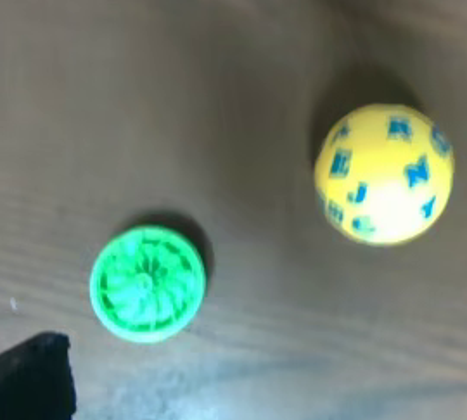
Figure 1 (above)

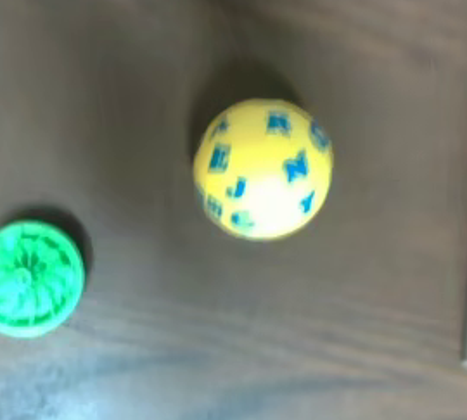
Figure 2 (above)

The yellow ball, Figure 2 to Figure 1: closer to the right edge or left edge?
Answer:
right edge
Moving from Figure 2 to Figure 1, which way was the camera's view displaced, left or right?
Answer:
left
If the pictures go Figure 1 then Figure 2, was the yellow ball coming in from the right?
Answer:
yes
